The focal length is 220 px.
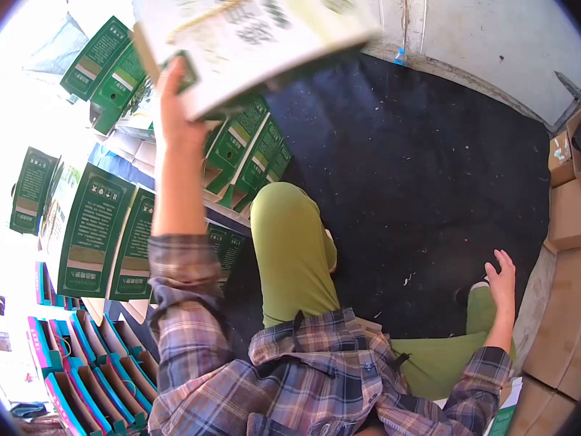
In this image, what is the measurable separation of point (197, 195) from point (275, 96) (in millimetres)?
981

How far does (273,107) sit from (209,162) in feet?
2.146

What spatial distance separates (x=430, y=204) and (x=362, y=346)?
23.68 inches

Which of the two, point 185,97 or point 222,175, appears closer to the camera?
point 185,97

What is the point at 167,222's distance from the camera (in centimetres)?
24.8

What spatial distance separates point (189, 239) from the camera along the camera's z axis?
0.832 ft

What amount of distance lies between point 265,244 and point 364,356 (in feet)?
0.865

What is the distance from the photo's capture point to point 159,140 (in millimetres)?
214

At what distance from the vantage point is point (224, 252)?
2.438 feet

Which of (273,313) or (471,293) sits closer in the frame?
(273,313)

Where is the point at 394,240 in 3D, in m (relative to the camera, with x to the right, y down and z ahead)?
(0.364, 0.080, 0.720)

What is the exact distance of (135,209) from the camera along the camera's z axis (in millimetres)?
386

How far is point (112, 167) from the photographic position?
4.725ft

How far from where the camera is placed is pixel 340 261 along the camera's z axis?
2.506ft

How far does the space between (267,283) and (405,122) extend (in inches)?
32.66

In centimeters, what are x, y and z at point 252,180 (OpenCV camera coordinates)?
(-11.9, -11.7, 68.8)

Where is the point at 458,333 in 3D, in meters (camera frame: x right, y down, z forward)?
(0.616, 0.424, 0.556)

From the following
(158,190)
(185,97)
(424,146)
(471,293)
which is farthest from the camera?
(424,146)

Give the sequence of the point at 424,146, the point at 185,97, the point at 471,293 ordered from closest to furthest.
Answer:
the point at 185,97 < the point at 471,293 < the point at 424,146

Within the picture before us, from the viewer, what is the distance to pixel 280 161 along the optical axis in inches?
32.79

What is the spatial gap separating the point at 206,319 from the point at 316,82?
1.102 m

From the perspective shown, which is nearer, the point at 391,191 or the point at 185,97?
the point at 185,97

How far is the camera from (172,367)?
157 mm
